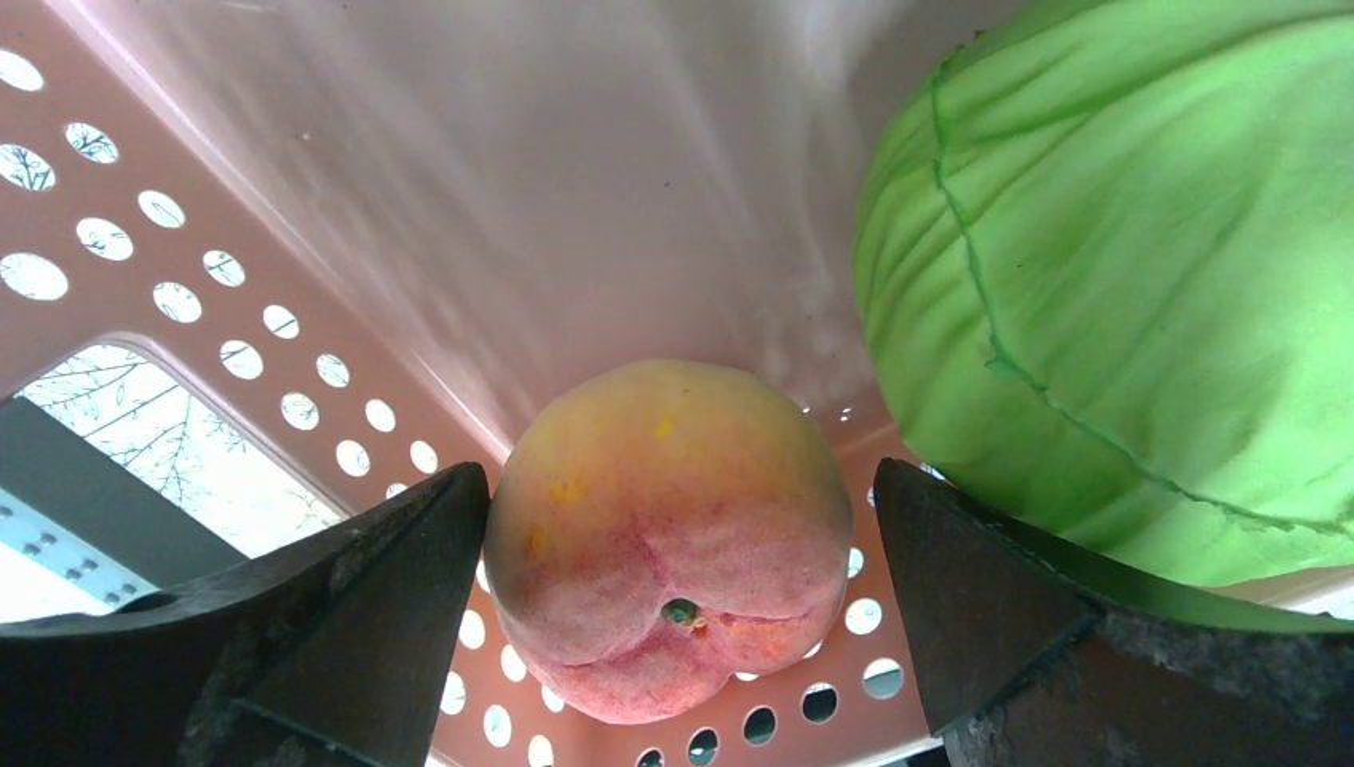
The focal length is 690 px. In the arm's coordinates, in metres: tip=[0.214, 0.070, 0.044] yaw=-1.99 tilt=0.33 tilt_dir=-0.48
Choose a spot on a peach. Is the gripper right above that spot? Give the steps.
Peach: at (674, 526)
Where the gripper would land: (679, 476)
Error right in the image ≈ -0.001 m
Error up in the image ≈ 0.009 m (measured in the arm's xy plane; from this camera angle, the point appears below the landing spot)
Image right, in the arm's axes = (cos(yaw), sin(yaw)) = (cos(-1.99), sin(-1.99)) = (-0.407, -0.913)
Image up, in the arm's axes = (-sin(yaw), cos(yaw)) = (0.913, -0.407)
Move = error right · image right + error up · image up = -0.001 · (-0.407, -0.913) + 0.009 · (0.913, -0.407) = (0.009, -0.003) m
Goal = tip + move = (0.214, 0.070) + (0.009, -0.003) = (0.223, 0.067) m
Distance to move = √(0.009² + (-0.003)²) = 0.009 m
Lined up (within 0.02 m)? 0.009 < 0.02, so yes
